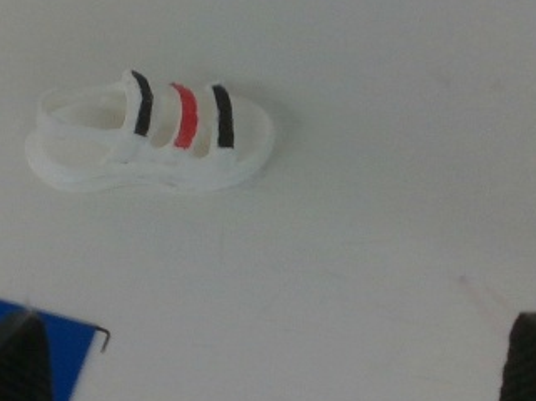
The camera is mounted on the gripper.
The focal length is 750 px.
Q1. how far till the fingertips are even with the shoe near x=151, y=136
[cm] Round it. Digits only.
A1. 27

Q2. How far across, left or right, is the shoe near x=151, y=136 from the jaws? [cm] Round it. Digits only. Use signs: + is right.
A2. -5

